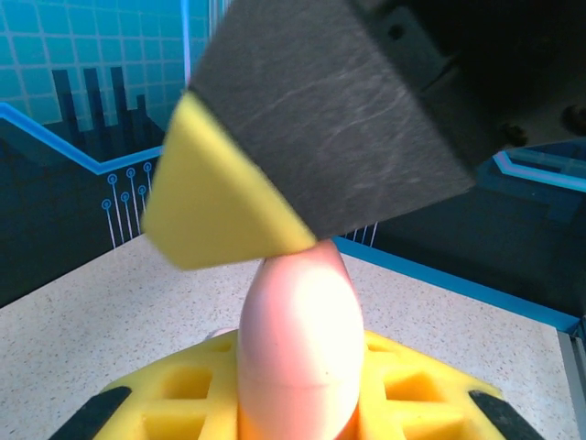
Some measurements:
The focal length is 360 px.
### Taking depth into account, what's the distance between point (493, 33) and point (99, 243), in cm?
Going straight from point (493, 33) to point (99, 243) covers 66 cm.

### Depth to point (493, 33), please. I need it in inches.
The range from the camera to point (493, 33) is 2 in.

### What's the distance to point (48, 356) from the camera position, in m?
Point (48, 356) is at a depth of 0.42 m.

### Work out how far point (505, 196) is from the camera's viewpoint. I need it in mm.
Point (505, 196) has a depth from the camera of 568 mm.

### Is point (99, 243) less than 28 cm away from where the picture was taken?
nope

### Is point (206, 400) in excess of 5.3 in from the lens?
nope

